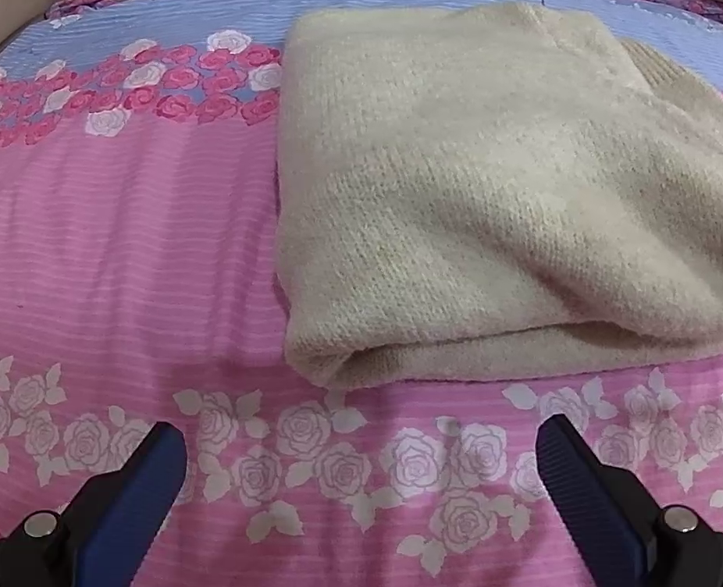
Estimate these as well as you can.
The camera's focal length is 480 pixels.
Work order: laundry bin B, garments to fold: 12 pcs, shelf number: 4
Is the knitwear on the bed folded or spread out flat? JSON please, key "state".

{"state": "folded"}

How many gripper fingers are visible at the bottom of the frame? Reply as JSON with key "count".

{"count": 2}

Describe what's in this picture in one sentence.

A folded cream knitted garment lies on a pink and blue rose-patterned sheet, with two dark gripper fingers reaching in from the bottom corners.

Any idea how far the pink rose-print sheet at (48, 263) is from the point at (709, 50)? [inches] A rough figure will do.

around 24 inches

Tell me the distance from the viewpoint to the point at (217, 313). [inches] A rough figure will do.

around 8 inches

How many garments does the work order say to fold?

The work order says to fold 12 pcs.

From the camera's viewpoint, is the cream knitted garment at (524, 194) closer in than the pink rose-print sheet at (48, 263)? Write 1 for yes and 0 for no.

1

